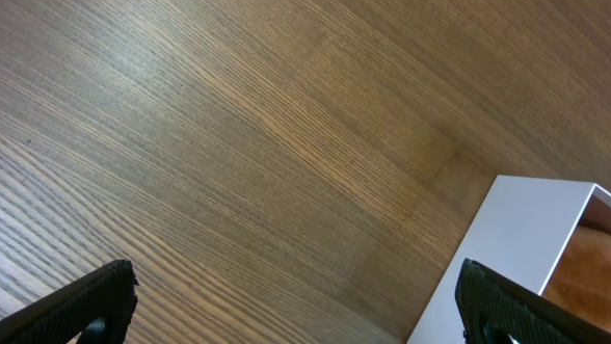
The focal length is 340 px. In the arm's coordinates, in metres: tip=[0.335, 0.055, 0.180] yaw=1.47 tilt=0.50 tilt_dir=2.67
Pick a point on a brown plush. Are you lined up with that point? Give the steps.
Brown plush: pixel (589, 283)
Spot straight below the gripper: (251, 199)
Offset right in the image ≈ 0.257 m
Offset up in the image ≈ -0.061 m
Image right, in the arm's axes = (cos(yaw), sin(yaw)) = (cos(1.47), sin(1.47)) = (0.101, 0.995)
Image up, in the arm's axes = (-sin(yaw), cos(yaw)) = (-0.995, 0.101)
Move = offset right × image right + offset up × image up = 0.257 × (0.101, 0.995) + (-0.061) × (-0.995, 0.101) = (0.087, 0.250) m
New position = tip + move = (0.335, 0.055) + (0.087, 0.250) = (0.422, 0.305) m
Length of the move = √(0.087² + 0.250²) = 0.265 m
Lined up (within 0.02 m)? 0.265 ≥ 0.02, so no
